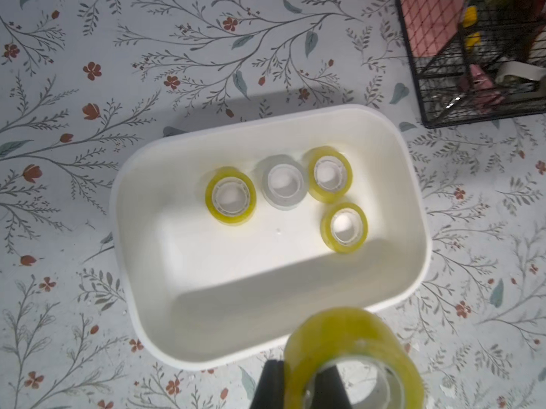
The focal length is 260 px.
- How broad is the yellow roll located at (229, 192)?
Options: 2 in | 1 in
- 2 in
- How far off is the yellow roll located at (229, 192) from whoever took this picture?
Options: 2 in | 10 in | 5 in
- 10 in
